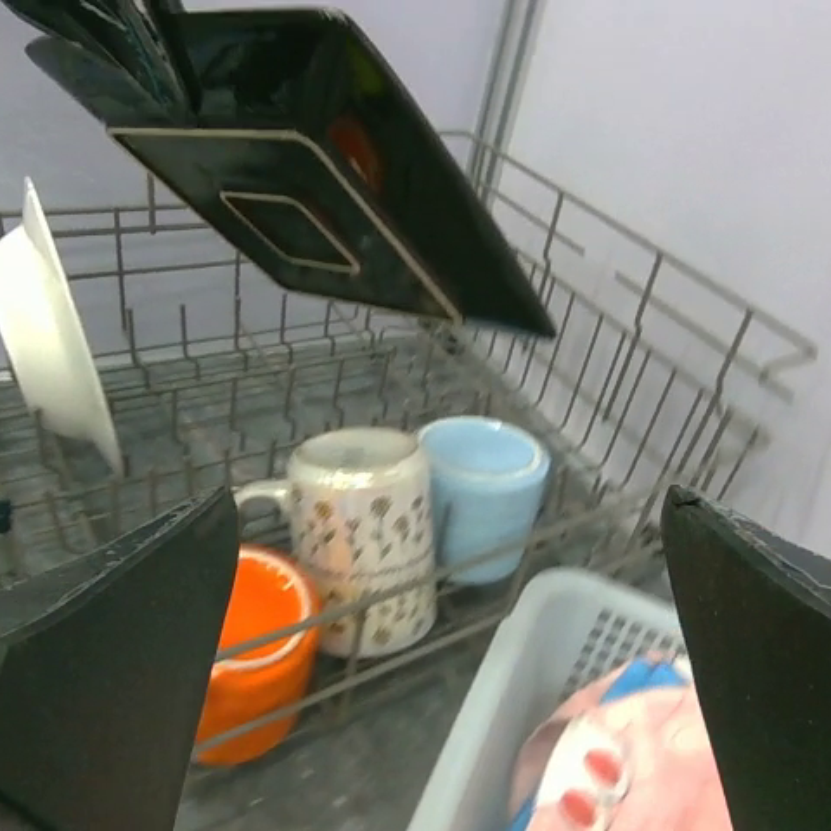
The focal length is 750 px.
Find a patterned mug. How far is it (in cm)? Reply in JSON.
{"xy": [350, 494], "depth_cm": 41.9}
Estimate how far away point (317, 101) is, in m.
0.26
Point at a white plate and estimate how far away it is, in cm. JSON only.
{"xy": [25, 277], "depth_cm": 44.6}
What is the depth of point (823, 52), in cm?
49.9
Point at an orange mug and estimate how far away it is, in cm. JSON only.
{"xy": [258, 679], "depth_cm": 35.7}
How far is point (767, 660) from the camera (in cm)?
9.9
